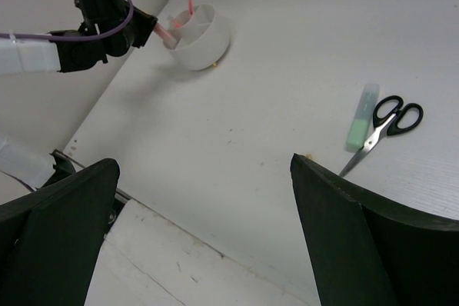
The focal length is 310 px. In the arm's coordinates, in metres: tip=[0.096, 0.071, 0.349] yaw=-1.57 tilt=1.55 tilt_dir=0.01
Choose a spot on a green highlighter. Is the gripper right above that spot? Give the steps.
Green highlighter: at (359, 131)
Where the gripper would land: (344, 284)
Gap right in the image ≈ 0.079 m
Gap up in the image ≈ 0.197 m
Image right, in the arm's axes = (cos(yaw), sin(yaw)) = (cos(-1.57), sin(-1.57)) = (0.001, -1.000)
Image up, in the arm's axes = (-sin(yaw), cos(yaw)) = (1.000, 0.001)
Move = gap right × image right + gap up × image up = 0.079 × (0.001, -1.000) + 0.197 × (1.000, 0.001) = (0.197, -0.079) m
Target = tip + move = (0.096, 0.071) + (0.197, -0.079) = (0.293, -0.008) m
Length of the move = √(0.197² + (-0.079)²) = 0.212 m
Lined up (within 0.02 m)? 0.212 ≥ 0.02, so no
